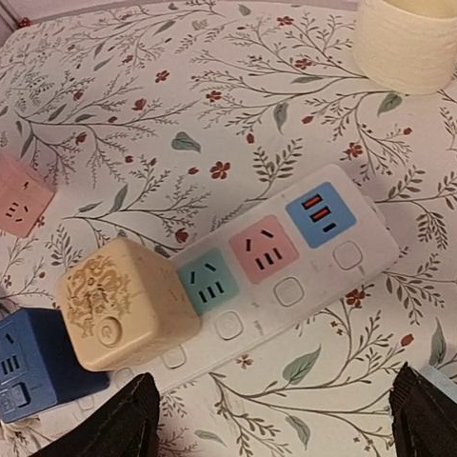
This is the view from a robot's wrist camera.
Q1. To correct an aim that landed on the matte pink cube near <12, 195> when the white power strip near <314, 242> was the target, which way in the image should it move, left or right?
[A] right
[B] left
A1. A

Q2. With a barrier placed midway between the matte pink cube near <12, 195> and the white power strip, which side of it in the image, right or left, would the arm reach to grab the matte pink cube near <12, 195>?
[A] left
[B] right
A2. A

